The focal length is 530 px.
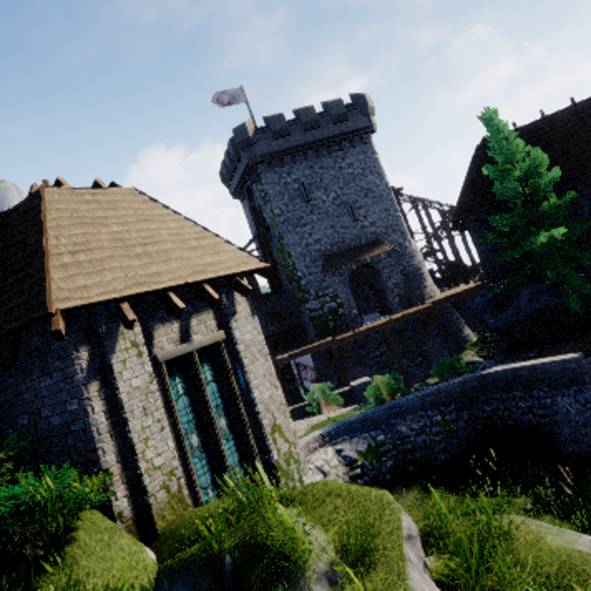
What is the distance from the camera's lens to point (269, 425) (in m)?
13.6

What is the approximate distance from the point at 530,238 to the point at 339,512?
16507 mm

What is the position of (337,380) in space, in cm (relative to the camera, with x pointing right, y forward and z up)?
(278, 3853, -561)

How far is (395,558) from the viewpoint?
6982 mm

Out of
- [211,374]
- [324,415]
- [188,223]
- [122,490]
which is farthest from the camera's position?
[324,415]

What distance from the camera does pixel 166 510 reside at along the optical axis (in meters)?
10.3

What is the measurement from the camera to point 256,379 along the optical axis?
13.6 m

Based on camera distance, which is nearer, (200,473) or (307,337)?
(200,473)

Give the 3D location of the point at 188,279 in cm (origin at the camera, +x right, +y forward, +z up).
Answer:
(-246, 1202, 40)

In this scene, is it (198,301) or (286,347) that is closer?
(198,301)

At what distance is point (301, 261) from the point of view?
130 feet

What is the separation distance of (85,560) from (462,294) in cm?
3456

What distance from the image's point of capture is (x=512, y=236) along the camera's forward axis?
23019 millimetres

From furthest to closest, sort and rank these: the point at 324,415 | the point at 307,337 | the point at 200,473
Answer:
1. the point at 307,337
2. the point at 324,415
3. the point at 200,473

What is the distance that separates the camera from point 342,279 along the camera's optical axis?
4033cm

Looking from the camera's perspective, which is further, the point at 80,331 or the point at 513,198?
the point at 513,198

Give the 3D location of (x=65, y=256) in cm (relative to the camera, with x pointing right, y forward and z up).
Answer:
(-458, 1024, 79)

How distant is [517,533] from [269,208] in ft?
110

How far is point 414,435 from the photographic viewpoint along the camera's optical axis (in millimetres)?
17949

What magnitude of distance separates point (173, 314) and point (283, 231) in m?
28.7

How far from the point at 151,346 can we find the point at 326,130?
3295 cm

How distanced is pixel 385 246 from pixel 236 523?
113ft

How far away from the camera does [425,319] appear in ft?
126
